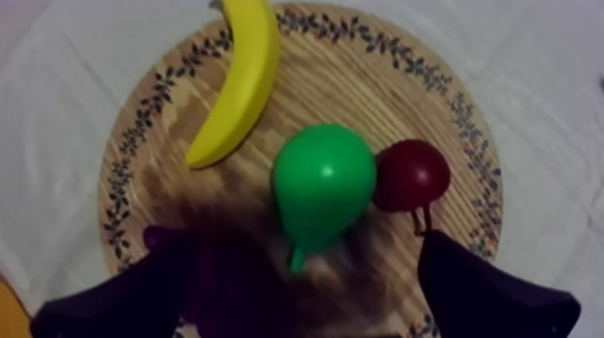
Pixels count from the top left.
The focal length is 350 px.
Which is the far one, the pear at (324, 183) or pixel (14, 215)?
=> pixel (14, 215)
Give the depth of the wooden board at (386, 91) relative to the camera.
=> roughly 10.5 inches
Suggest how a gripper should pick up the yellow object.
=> Close the fingers across its narrow width near the middle and lift gently.
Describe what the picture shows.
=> Dark gripper fingers reach over a round wooden board with a leafy border, holding a toy banana, a green pear-like fruit, a small red fruit and a dark purple object, on a pale cloth.
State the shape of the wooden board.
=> The wooden board is round.
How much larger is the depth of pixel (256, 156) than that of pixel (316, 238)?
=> roughly 2.1 inches
